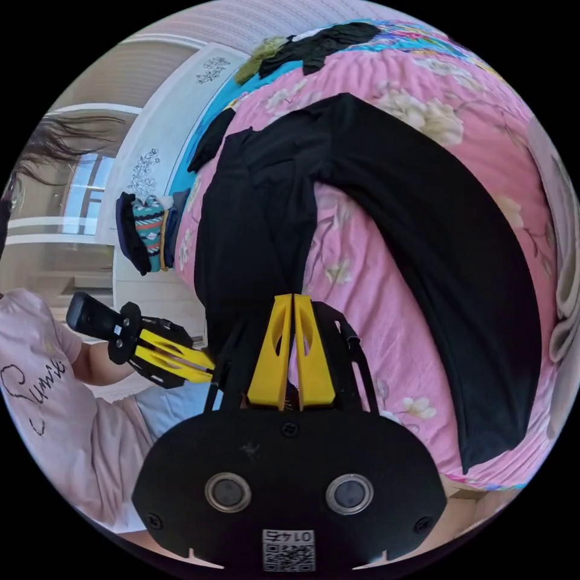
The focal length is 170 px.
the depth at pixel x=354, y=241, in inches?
8 in
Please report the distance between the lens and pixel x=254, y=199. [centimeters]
29 cm
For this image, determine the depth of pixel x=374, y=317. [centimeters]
18 cm
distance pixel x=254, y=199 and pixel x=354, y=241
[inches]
8 in
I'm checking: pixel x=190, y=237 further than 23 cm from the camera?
yep
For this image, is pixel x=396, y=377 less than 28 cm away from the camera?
yep
